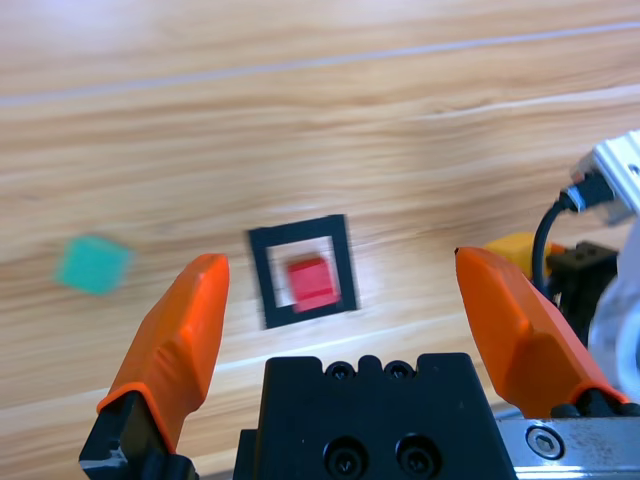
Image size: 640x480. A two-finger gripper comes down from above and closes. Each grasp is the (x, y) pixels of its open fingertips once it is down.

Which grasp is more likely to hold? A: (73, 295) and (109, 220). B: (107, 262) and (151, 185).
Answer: A

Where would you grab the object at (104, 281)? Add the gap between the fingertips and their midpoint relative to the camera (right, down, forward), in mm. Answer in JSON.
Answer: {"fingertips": [[63, 246], [140, 283]], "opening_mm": 76, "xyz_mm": [-202, 21, 366]}

